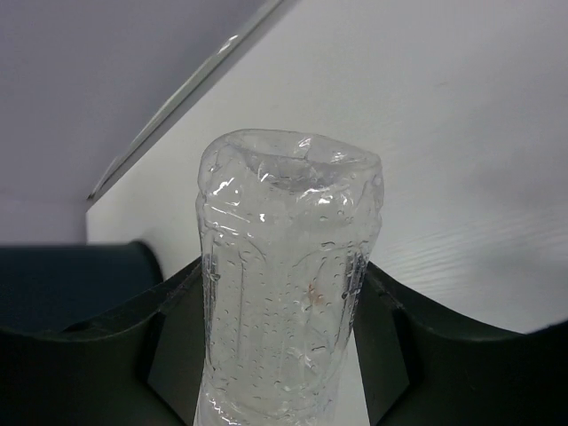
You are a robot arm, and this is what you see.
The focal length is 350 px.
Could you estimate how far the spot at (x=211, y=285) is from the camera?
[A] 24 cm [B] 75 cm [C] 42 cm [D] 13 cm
D
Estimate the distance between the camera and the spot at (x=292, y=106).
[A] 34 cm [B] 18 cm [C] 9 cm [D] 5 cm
A
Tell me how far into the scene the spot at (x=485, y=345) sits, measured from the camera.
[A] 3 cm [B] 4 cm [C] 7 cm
B
